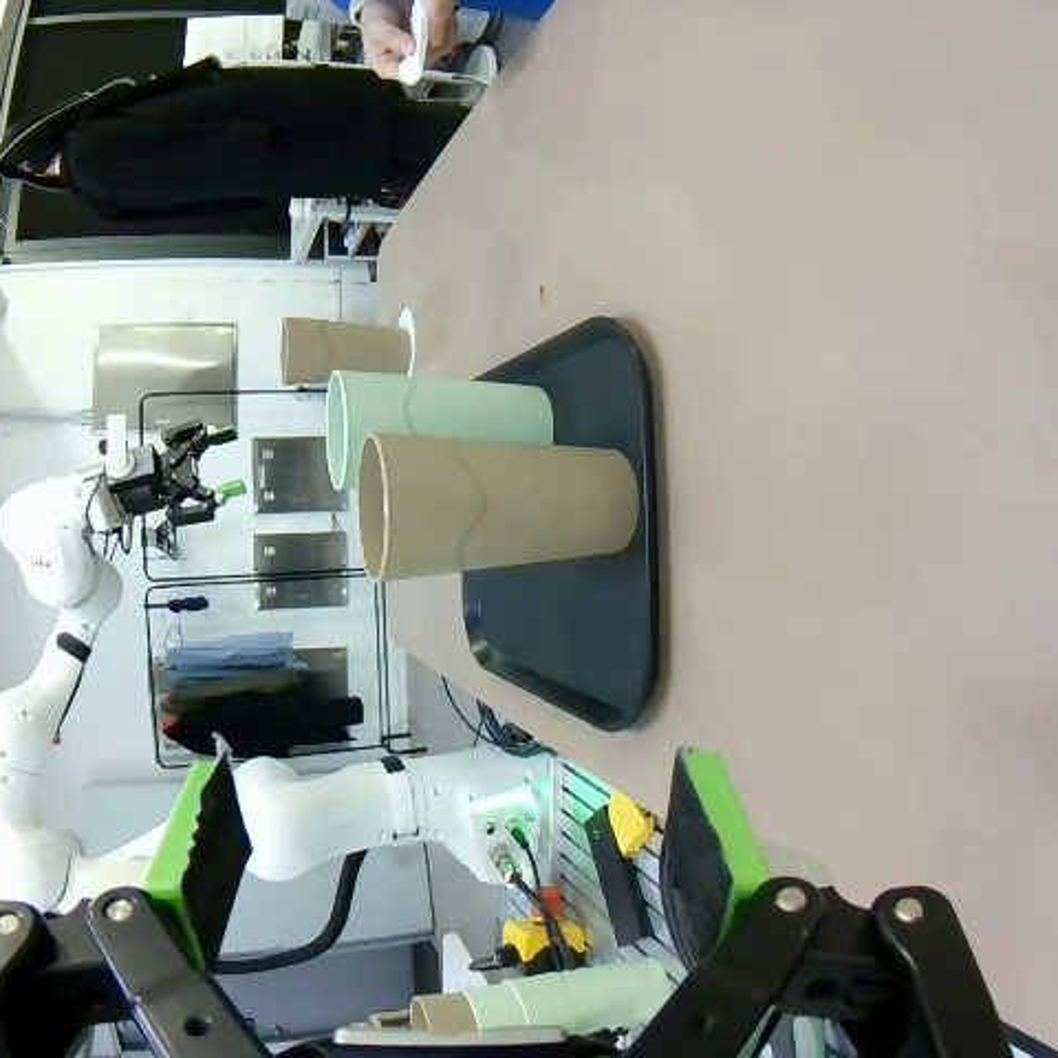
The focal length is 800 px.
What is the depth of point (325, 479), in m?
4.302
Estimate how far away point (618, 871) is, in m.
0.778
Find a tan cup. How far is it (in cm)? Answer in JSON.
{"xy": [450, 505], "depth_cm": 42.6}
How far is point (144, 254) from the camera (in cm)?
410.4
